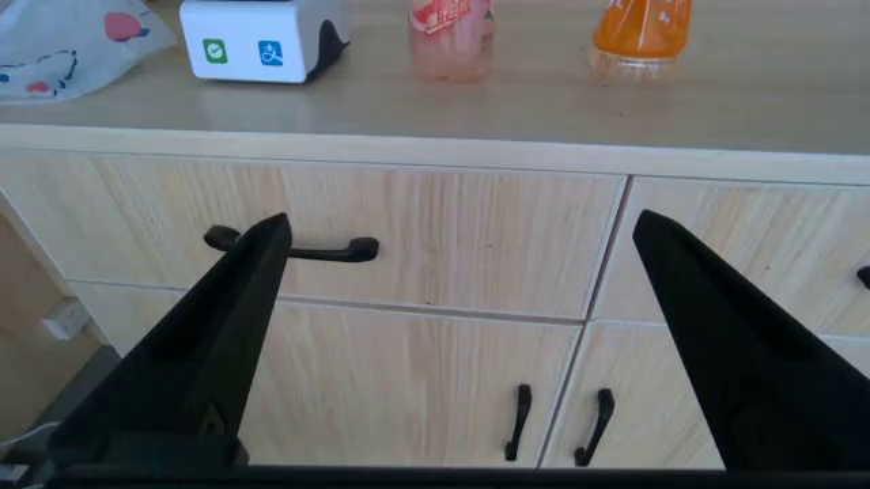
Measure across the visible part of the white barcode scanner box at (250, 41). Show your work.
True size ~ 12.9 cm
Opposite edges: (186, 41), (348, 41)
Size in pixels = 348 - 186 = 162 px
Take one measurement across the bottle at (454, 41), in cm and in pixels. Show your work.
True size ~ 6.2 cm
Opposite edges: (409, 41), (492, 41)
Size in pixels = 492 - 409 = 83 px
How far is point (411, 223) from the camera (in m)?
0.31
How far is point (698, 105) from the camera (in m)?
0.31
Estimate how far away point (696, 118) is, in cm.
29.6
